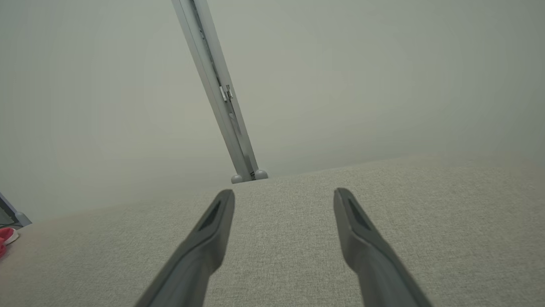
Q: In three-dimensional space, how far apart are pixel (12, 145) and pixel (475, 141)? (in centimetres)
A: about 140.8 cm
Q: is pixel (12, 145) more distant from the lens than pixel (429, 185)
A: yes
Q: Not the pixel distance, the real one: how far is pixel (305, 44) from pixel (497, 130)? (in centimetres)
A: about 54.0 cm
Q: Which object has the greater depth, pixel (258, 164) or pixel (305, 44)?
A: pixel (258, 164)
